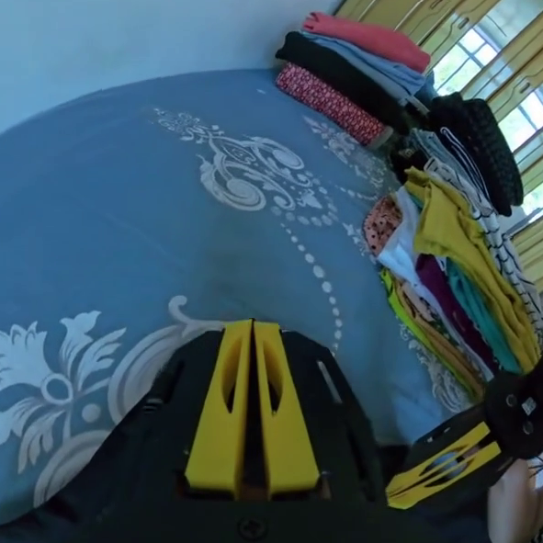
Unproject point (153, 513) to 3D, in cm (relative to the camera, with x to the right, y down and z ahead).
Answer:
(-2.6, 5.1, 3.6)

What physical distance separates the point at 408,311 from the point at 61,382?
1.434 feet

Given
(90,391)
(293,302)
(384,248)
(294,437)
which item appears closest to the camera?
(294,437)

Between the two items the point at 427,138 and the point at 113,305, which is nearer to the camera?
the point at 113,305

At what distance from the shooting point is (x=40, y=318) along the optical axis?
15.5 cm

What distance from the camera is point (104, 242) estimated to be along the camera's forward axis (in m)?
0.22

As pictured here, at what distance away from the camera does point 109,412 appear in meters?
0.14

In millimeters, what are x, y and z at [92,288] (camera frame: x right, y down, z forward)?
(-154, 7, 191)

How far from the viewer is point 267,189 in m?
0.39

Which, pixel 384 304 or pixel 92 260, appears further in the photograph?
pixel 384 304

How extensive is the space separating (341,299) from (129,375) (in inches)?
10.18

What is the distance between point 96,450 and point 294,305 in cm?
23.5

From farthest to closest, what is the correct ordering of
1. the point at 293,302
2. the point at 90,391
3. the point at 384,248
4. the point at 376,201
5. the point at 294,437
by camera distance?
the point at 376,201 > the point at 384,248 > the point at 293,302 > the point at 90,391 > the point at 294,437

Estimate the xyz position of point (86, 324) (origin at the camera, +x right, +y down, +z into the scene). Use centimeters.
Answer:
(-14.9, 3.6, 17.2)

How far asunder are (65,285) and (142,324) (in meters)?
0.08

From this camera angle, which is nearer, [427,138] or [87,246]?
[87,246]

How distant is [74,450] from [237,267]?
0.740 ft

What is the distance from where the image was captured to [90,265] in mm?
200

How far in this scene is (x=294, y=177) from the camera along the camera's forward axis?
1.465ft

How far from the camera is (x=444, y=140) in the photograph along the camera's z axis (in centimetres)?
70.5

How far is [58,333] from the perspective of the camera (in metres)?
0.16

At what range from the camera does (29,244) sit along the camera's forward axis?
180 mm

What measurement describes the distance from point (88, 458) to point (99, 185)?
276mm
